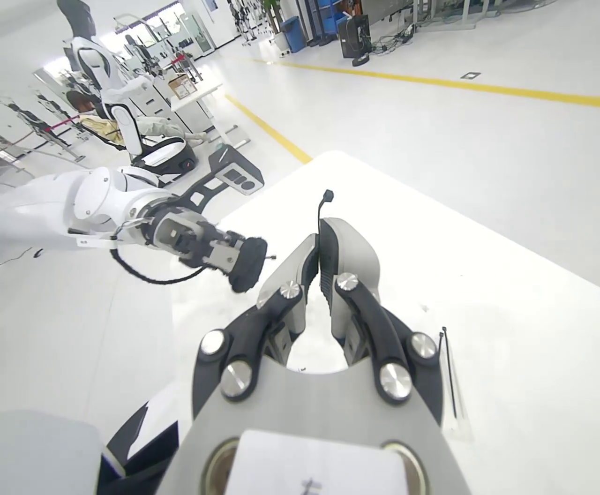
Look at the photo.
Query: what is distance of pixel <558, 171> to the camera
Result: 109.1 cm
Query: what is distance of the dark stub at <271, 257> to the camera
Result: 46.7 cm
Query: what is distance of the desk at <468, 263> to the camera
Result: 33.5 cm
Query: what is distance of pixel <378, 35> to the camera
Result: 322.7 cm
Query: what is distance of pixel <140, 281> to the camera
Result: 169.9 cm
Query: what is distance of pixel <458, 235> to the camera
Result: 36.9 cm
